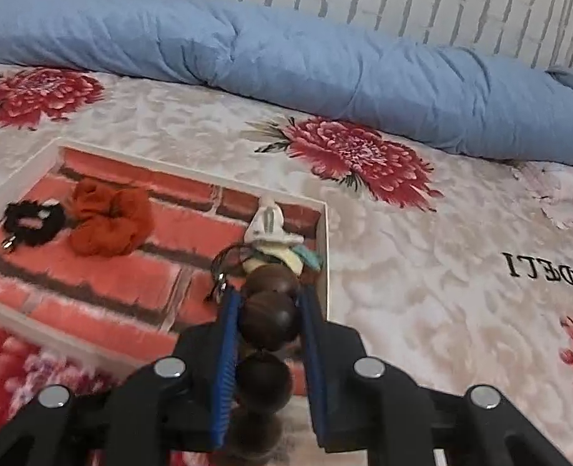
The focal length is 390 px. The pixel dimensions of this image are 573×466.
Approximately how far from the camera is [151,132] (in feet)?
1.703

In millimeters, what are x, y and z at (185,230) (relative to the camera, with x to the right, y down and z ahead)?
(-102, -1, 380)

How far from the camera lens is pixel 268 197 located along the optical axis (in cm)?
42.1

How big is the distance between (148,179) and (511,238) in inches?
20.38

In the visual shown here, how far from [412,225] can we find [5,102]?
0.661m

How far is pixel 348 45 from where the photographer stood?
0.718m

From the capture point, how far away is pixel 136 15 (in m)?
0.633

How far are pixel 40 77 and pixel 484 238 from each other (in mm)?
816

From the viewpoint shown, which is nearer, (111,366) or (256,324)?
(256,324)

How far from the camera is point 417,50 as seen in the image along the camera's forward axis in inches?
29.67

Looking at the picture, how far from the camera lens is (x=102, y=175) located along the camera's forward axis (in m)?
0.409

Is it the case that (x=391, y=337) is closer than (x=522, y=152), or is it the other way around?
(x=391, y=337)

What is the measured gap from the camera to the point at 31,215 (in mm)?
320

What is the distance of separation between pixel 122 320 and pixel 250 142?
0.361 meters

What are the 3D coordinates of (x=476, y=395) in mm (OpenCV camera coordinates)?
(39, 34, 67)

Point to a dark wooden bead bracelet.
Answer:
(266,316)

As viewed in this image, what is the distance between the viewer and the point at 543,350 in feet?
1.140

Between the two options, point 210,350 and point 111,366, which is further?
point 111,366
